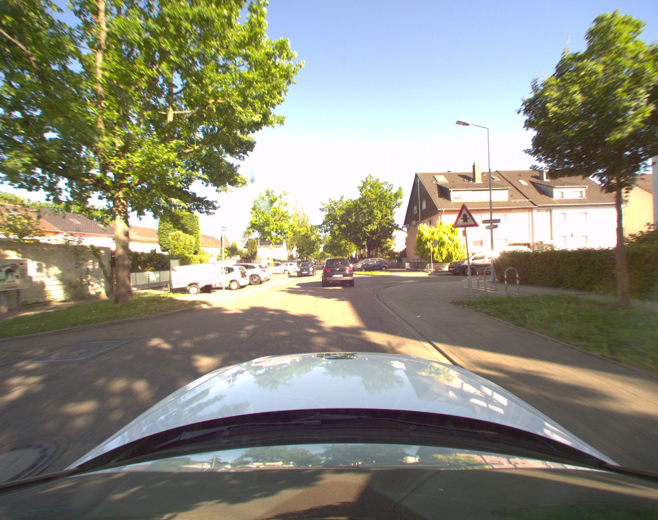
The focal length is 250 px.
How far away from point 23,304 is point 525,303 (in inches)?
653

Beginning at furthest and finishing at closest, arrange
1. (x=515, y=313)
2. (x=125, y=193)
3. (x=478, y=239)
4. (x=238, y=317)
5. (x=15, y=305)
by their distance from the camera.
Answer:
(x=478, y=239), (x=15, y=305), (x=125, y=193), (x=238, y=317), (x=515, y=313)

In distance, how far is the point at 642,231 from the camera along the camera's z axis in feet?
27.3

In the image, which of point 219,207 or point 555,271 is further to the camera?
point 219,207

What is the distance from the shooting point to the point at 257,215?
2720cm

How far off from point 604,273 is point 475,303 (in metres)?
4.95

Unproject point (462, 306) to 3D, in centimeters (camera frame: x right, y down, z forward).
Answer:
(372, 136, 708)

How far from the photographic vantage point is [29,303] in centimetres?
939

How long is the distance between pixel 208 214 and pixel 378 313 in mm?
10763

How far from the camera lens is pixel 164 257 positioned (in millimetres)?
16378

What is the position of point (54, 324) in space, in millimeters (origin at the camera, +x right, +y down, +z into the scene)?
(-7182, 1677, 6340)

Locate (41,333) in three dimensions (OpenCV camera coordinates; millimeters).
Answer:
(-6942, 1761, 5855)

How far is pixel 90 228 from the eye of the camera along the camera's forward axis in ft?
99.2

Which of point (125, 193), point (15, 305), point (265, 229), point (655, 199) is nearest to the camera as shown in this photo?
point (125, 193)

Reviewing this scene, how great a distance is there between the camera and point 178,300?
9665 mm

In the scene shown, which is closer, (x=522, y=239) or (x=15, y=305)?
(x=15, y=305)

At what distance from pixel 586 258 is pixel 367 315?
8.17 metres

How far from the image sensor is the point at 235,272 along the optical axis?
49.4 feet

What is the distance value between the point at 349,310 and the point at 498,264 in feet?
33.9

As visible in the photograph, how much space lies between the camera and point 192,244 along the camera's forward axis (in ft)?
83.5

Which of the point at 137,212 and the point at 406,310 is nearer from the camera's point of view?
the point at 406,310

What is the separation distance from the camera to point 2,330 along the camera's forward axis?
589 centimetres

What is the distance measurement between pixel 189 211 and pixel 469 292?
45.2 feet
